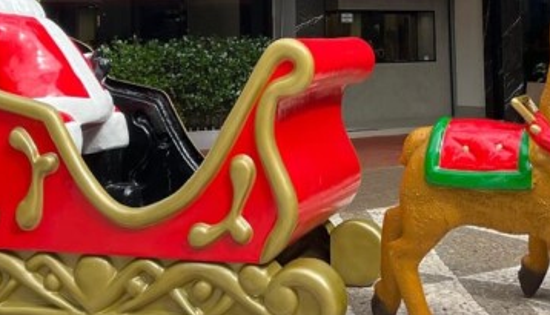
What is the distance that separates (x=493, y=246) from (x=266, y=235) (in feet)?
7.82

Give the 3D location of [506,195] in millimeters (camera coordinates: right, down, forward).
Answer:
(830, 139, 2980)

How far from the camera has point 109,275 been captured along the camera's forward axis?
138 inches

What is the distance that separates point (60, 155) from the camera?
350cm

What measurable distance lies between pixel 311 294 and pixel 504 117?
34.3ft

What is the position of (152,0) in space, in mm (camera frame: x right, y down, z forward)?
(-1671, -2156, 11618)

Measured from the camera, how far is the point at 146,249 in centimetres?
343

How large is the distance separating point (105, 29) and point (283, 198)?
8799 millimetres

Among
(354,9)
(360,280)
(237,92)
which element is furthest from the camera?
(354,9)

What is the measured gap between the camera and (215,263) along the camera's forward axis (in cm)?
334

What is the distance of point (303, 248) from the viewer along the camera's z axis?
12.3ft

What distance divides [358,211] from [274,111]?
340cm

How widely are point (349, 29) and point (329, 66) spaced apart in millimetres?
10433

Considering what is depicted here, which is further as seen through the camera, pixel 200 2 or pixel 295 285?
pixel 200 2

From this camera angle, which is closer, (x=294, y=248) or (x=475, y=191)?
(x=475, y=191)

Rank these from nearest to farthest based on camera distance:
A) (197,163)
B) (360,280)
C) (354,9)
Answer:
(360,280), (197,163), (354,9)

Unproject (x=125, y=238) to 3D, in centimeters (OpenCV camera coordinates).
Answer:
(-60, 32, 345)

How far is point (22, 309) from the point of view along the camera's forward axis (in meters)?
3.64

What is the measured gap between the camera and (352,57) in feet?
11.4

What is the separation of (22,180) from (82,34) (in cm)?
818

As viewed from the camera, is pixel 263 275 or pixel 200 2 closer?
pixel 263 275

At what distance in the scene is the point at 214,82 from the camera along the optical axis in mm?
10410

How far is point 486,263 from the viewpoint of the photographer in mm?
4701
